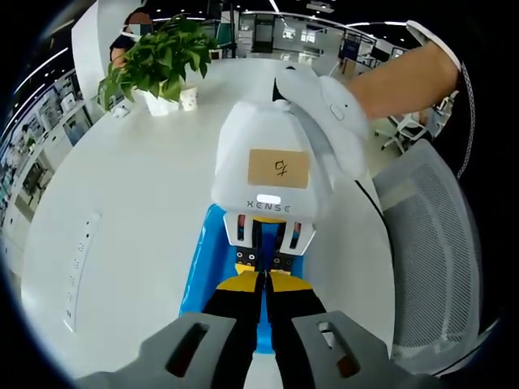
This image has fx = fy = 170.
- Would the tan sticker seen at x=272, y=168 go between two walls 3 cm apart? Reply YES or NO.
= YES.
